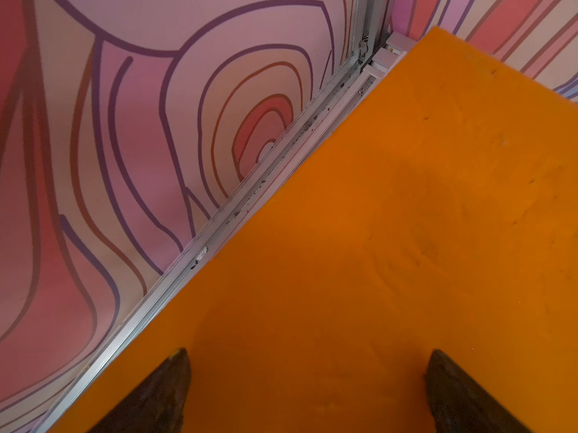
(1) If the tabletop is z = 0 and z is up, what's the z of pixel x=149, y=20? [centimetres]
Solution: ~2.1 centimetres
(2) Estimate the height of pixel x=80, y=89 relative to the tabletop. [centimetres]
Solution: ~1.6 centimetres
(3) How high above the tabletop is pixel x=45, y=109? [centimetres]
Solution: ~1.8 centimetres
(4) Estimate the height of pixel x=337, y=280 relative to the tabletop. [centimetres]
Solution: ~0.0 centimetres
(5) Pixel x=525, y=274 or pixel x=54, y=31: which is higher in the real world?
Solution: Pixel x=54, y=31
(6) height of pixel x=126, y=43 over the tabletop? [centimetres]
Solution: ~1.9 centimetres
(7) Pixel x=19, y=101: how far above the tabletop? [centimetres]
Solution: ~2.7 centimetres
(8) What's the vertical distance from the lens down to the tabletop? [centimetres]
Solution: ~11.2 centimetres
